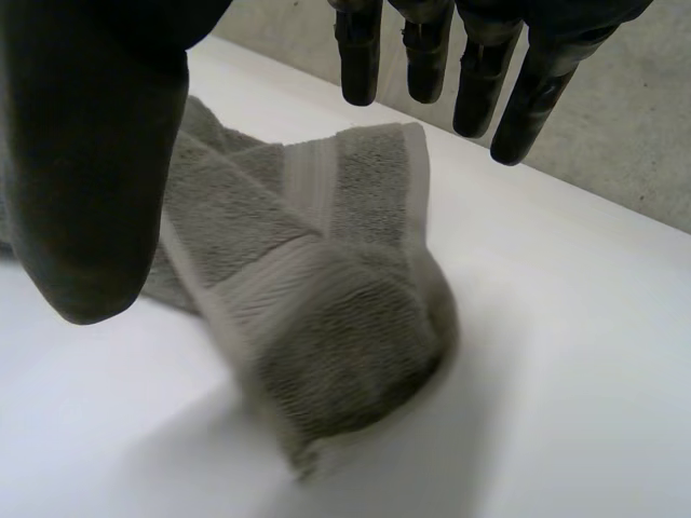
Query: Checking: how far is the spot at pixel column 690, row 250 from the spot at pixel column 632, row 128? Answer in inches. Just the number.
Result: 6.4
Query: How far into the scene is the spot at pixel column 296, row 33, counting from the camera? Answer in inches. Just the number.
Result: 29.3
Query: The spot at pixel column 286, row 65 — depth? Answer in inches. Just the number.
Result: 30.4
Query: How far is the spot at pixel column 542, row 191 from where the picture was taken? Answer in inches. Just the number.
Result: 20.8
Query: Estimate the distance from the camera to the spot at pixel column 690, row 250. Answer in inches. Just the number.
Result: 18.8
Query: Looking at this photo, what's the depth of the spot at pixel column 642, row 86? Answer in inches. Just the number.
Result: 19.8
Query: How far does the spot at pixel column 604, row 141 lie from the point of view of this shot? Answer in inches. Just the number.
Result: 21.4
